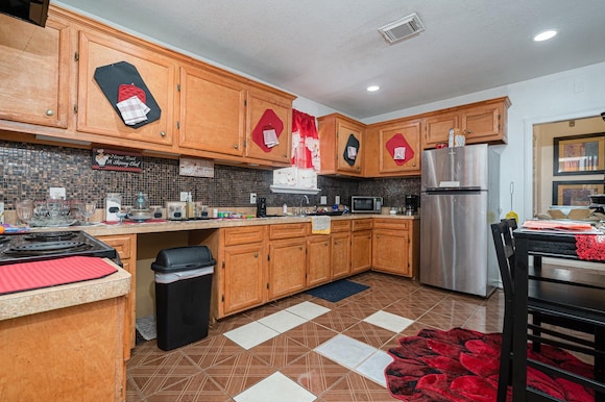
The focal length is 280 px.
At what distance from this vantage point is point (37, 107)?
1799mm

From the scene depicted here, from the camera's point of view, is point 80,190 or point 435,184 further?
point 435,184

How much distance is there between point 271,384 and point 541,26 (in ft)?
11.5

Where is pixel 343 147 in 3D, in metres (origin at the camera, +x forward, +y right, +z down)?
(4.22, 0.61, -0.80)

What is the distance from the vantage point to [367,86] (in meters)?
3.73

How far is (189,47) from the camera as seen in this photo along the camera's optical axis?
9.28 ft

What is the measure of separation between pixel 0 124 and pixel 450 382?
312cm

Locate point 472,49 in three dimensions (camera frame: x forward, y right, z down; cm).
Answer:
(281, 167, -149)

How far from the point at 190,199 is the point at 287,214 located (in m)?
1.36

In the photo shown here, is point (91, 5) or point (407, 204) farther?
point (407, 204)

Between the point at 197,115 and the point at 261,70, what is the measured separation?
1139mm

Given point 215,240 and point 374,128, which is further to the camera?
point 374,128

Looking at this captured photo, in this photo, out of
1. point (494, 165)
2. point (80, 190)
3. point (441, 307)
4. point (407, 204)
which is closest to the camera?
point (80, 190)

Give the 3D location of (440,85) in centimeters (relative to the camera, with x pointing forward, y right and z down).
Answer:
(368, 178, -149)

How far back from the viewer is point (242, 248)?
2.58m

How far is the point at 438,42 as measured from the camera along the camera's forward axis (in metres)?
2.69

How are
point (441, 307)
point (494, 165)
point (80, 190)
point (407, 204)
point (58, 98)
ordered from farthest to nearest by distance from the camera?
1. point (407, 204)
2. point (494, 165)
3. point (441, 307)
4. point (80, 190)
5. point (58, 98)

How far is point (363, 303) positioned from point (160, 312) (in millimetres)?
1939

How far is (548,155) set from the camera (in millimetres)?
4716

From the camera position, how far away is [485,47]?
2.78m

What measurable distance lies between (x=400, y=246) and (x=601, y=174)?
10.6ft

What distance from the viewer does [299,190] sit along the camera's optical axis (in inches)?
156

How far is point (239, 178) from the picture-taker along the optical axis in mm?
3281
